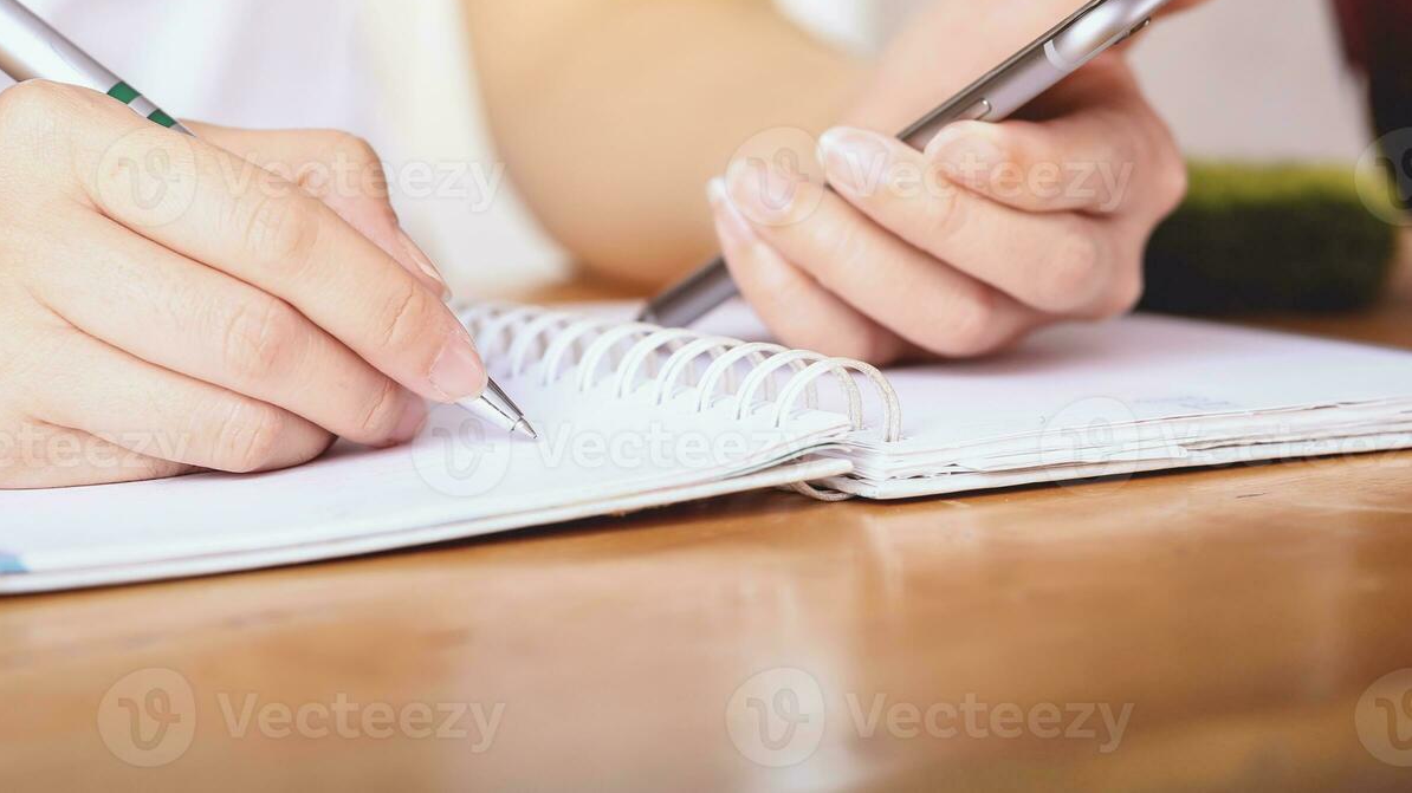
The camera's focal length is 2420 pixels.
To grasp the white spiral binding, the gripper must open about 13 mm.
